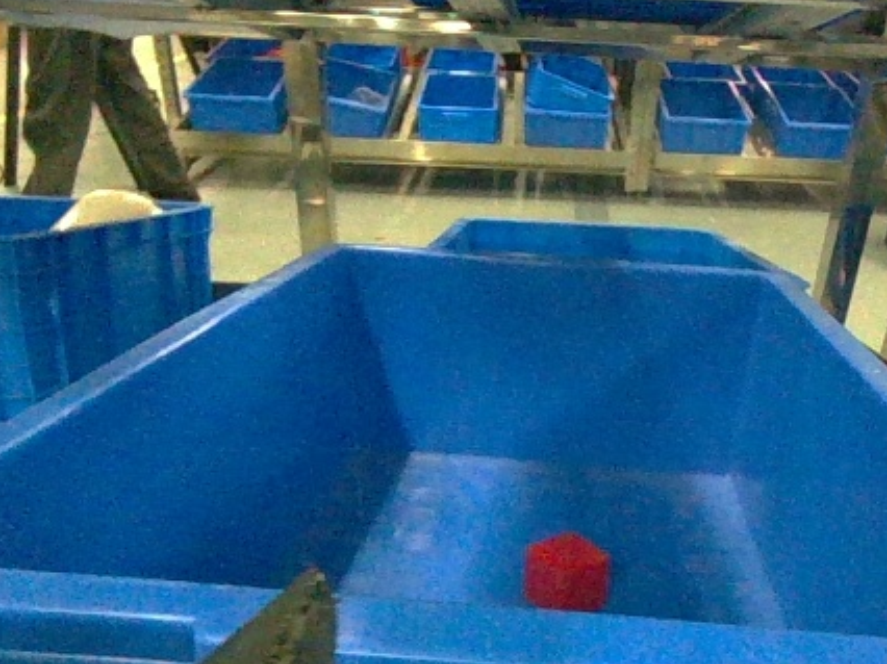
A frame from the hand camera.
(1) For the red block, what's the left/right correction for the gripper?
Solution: Left 0.003 m.
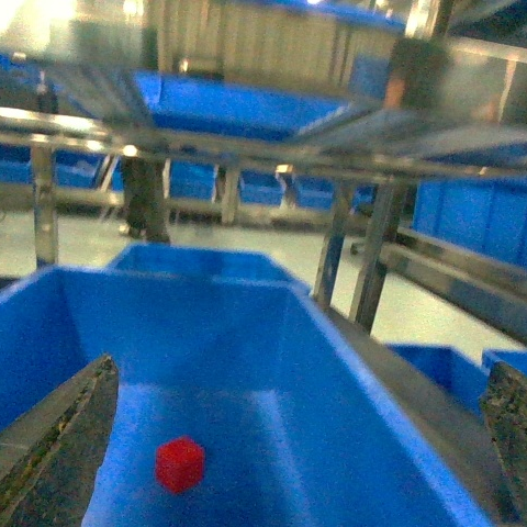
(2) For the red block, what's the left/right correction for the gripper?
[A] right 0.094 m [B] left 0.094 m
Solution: B
